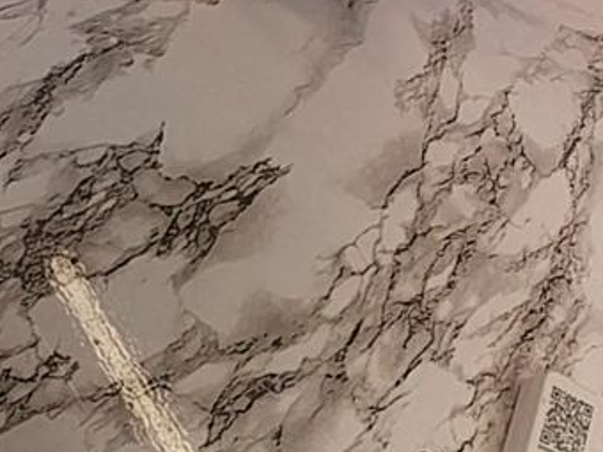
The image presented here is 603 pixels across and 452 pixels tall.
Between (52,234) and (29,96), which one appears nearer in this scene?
(52,234)

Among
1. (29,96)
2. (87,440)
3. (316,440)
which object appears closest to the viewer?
(87,440)

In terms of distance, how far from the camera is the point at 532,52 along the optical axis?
350mm

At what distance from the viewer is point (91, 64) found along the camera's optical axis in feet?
0.841

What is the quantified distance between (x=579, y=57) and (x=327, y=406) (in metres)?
0.289

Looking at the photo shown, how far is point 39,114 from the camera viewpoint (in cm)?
24.0

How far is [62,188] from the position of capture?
9.03 inches

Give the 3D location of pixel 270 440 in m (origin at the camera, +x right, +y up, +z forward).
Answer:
(-0.011, -0.080, 0.214)

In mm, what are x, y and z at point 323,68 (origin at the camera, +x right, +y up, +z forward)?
(12, 79, 293)

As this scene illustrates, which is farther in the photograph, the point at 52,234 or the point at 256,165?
the point at 256,165

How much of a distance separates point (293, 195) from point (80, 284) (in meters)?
0.097

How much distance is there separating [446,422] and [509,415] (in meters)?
0.034

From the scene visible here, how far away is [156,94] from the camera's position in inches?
10.23

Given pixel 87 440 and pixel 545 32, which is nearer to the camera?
pixel 87 440

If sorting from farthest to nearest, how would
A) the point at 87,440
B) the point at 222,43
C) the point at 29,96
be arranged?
the point at 222,43
the point at 29,96
the point at 87,440

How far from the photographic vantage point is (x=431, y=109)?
0.302 meters

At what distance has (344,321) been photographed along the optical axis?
0.796 feet

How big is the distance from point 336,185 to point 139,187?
0.283 feet

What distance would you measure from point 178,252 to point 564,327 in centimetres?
18.8

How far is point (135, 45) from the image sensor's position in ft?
0.877

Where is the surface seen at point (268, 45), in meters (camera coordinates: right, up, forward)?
(-0.015, 0.090, 0.289)

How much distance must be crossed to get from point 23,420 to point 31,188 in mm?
93

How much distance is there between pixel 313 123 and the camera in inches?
10.91
